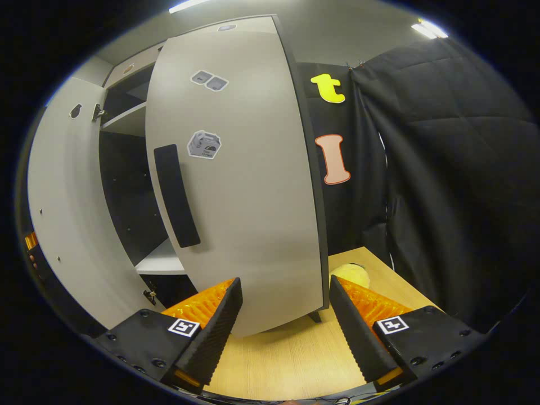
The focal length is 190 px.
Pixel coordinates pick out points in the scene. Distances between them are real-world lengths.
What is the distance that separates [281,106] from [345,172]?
0.782 m

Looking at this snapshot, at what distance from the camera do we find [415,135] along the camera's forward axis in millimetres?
578

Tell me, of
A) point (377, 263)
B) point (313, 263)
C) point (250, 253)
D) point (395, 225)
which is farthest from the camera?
point (395, 225)

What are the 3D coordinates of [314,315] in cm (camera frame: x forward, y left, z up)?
(43.2, -12.7, -38.7)

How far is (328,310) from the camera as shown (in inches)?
18.45

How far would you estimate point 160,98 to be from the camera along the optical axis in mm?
191

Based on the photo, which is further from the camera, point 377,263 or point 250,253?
point 377,263

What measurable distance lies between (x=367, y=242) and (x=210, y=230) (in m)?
1.006

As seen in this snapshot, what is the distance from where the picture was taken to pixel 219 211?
10.11 inches

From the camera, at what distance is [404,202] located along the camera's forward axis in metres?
0.780

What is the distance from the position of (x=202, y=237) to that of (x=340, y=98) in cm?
109.3

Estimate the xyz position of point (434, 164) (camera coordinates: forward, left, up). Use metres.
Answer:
(0.524, -0.714, 0.199)

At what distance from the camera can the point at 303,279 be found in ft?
1.076

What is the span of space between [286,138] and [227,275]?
0.893 ft

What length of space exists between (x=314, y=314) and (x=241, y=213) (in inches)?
17.12

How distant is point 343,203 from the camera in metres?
0.957

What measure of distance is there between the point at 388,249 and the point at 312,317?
2.380ft

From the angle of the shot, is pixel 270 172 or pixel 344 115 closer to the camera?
pixel 270 172

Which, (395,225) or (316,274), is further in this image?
(395,225)

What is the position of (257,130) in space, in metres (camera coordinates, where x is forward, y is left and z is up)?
(0.250, 0.021, 0.123)

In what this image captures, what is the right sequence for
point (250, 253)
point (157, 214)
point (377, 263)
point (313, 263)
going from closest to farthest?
1. point (250, 253)
2. point (313, 263)
3. point (157, 214)
4. point (377, 263)

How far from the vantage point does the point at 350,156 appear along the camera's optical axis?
3.007ft

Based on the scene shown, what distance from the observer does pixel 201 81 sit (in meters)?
0.205
